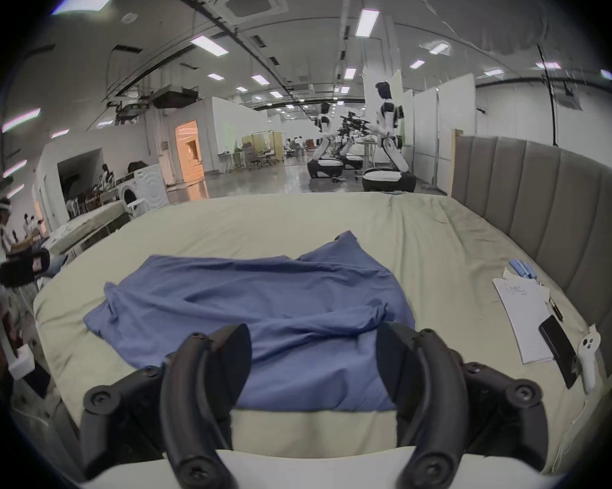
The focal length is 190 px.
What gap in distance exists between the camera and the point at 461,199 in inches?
28.41

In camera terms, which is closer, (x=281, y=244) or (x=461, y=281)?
(x=461, y=281)

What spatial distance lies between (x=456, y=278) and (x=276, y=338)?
36.7cm

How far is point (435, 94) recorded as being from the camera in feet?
6.548

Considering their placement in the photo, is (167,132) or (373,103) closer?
(373,103)

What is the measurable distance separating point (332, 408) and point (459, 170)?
42.19 inches

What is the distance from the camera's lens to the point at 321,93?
637.4cm

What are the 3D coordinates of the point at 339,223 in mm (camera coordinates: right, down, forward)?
(105, -68, 606)

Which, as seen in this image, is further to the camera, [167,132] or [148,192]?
[167,132]

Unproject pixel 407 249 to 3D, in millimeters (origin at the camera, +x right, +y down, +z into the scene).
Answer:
(253, 12, 436)

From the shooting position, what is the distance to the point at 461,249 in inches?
15.85

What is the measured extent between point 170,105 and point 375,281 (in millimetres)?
8210

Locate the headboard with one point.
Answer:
[548,194]

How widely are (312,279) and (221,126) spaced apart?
26.230 ft

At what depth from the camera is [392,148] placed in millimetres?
2098

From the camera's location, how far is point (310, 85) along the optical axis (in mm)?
6207

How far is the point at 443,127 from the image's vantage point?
2088 millimetres

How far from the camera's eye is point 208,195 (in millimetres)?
3690

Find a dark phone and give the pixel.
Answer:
[557, 348]
